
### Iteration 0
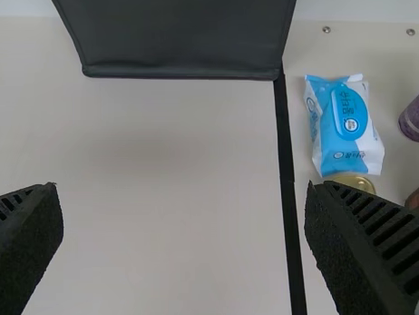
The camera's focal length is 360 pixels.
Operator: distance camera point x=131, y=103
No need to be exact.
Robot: 0.53 m
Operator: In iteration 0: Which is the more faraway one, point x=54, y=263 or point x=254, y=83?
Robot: point x=254, y=83
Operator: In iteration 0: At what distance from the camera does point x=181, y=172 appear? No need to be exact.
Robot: 0.48 m

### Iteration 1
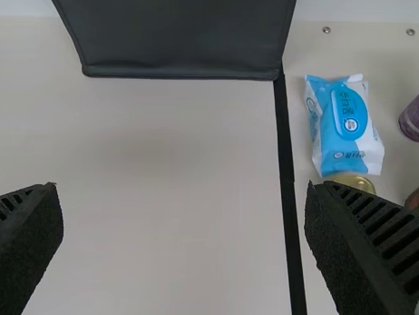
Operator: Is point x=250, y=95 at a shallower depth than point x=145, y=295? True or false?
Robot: false
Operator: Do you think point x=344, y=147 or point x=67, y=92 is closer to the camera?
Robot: point x=344, y=147

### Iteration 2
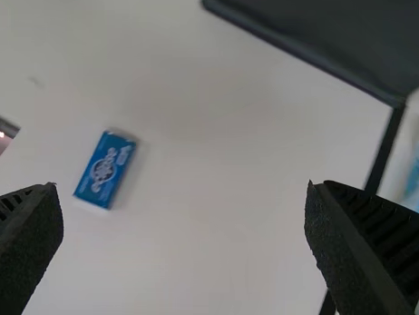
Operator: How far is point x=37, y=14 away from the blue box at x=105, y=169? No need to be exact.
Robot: 0.23 m
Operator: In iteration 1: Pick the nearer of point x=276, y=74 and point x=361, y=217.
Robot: point x=361, y=217
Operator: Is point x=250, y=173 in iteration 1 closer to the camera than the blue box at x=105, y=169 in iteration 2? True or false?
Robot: false

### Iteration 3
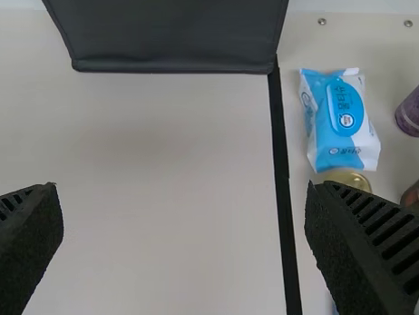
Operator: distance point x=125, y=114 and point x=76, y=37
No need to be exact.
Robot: 0.12 m
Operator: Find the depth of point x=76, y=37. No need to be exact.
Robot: 0.48 m
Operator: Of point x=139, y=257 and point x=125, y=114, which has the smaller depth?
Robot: point x=139, y=257
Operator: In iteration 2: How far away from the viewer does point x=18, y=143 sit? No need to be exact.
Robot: 0.39 m
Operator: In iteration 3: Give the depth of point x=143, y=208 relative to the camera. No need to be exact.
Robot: 0.44 m
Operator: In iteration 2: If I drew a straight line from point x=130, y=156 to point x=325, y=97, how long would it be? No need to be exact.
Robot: 0.26 m
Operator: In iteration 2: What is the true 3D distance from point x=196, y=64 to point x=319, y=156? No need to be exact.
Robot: 0.19 m
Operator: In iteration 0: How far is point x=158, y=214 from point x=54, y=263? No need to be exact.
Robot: 0.13 m
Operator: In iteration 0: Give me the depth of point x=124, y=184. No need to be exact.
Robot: 0.47 m
